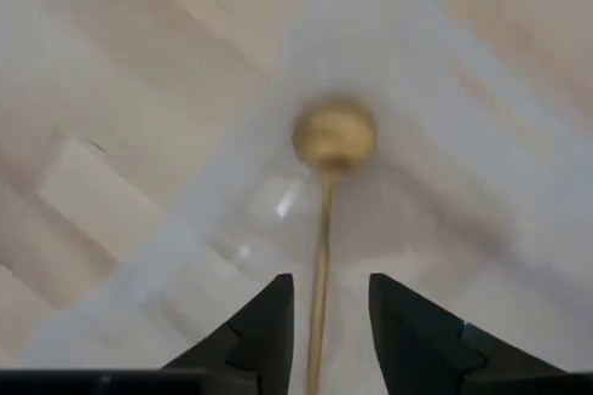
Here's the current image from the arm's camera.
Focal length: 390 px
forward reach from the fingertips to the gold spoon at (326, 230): 0.093 meters.
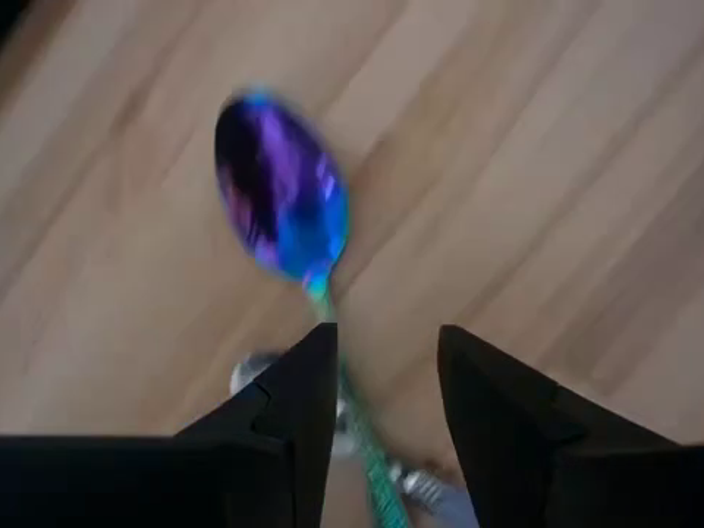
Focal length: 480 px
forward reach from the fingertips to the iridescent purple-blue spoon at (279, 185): 0.048 meters.
